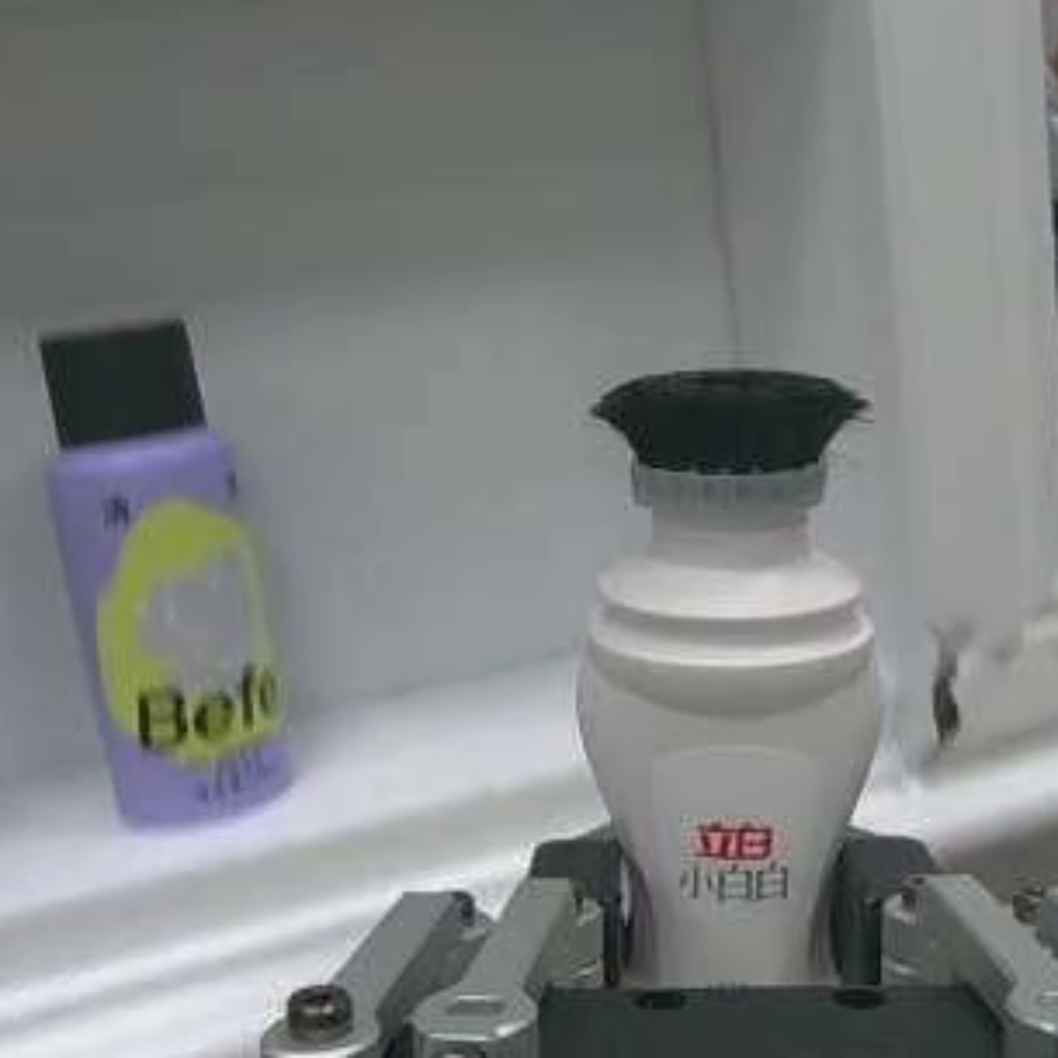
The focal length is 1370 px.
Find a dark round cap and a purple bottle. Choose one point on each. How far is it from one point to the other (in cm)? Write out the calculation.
Dark round cap: pixel (123, 383), depth: about 32.2 cm
Purple bottle: pixel (154, 546), depth: about 32.5 cm
Difference across the image: about 3.9 cm
Depth difference = 32.5 - 32.2 = 0.3 cm
Straight-line distance = sqrt(difference across the image^2 + depth difference^2) = sqrt(3.9^2 + 0.3^2) = 3.9 cm
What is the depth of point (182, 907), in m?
0.320
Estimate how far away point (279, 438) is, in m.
0.397
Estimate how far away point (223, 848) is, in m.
0.327
